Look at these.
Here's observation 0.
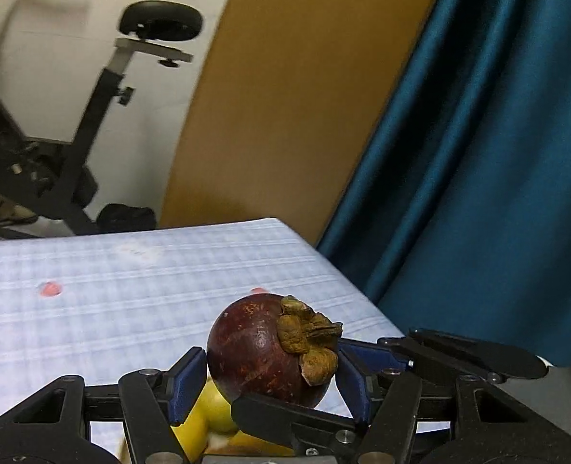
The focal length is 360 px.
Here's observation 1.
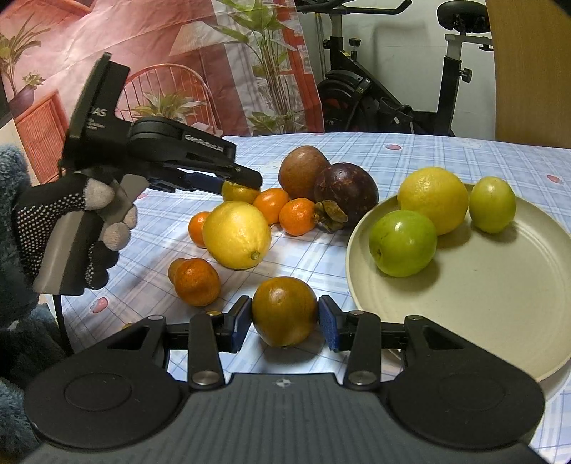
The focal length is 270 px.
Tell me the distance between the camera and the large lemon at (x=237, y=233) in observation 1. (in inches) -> 7.9
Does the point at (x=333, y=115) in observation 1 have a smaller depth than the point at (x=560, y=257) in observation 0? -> nope
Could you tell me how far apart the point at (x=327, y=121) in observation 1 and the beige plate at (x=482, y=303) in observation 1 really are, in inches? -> 52.3
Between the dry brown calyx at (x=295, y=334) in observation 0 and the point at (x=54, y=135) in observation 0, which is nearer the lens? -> dry brown calyx at (x=295, y=334) in observation 0
